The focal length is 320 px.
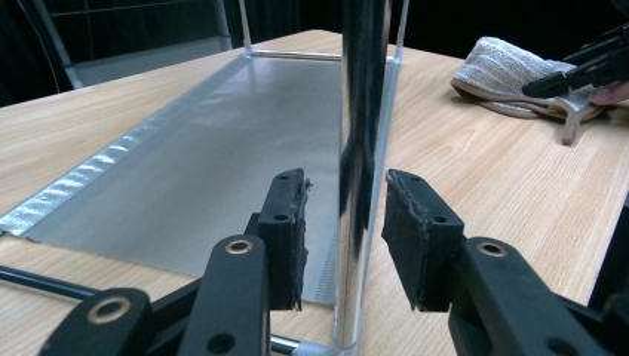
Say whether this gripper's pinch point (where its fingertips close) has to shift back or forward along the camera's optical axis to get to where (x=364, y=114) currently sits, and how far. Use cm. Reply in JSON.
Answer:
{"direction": "back", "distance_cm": 2.7}

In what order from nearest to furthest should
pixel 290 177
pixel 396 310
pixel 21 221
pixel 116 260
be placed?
pixel 290 177 → pixel 396 310 → pixel 116 260 → pixel 21 221

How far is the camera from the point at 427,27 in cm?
105.6

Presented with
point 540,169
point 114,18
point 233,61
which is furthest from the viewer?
point 114,18

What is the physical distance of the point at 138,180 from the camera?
0.933 feet

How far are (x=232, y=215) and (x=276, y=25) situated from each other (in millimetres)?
2347

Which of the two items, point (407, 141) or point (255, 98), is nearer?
point (407, 141)

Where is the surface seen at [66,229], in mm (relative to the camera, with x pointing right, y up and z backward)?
(-185, -37, -237)

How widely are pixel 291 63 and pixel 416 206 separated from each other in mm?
506

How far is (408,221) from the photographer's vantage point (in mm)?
84

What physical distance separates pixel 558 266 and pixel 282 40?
609mm

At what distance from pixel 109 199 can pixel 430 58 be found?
51.3cm

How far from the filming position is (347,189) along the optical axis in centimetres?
10.0

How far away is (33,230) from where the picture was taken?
236 mm

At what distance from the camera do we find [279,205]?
0.271 feet

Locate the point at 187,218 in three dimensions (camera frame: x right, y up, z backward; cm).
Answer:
(-9.7, -3.1, -24.5)

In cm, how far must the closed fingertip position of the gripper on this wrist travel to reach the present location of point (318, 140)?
22.8

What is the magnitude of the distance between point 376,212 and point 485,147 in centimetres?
15.2

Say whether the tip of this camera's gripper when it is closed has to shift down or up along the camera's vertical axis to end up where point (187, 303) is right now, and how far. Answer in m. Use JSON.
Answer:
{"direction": "down", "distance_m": 0.024}

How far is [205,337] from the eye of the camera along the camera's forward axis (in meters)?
0.047

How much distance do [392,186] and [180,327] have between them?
67 millimetres

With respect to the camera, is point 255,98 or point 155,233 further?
point 255,98

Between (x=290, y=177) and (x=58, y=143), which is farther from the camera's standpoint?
(x=58, y=143)

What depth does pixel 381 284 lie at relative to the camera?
19.6cm

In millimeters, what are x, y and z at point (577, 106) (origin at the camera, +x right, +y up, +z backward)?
(271, 75, -329)

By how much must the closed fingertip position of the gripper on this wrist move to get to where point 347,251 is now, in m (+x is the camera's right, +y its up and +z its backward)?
(0.002, -0.025, -0.006)

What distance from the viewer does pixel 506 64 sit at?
0.361 m
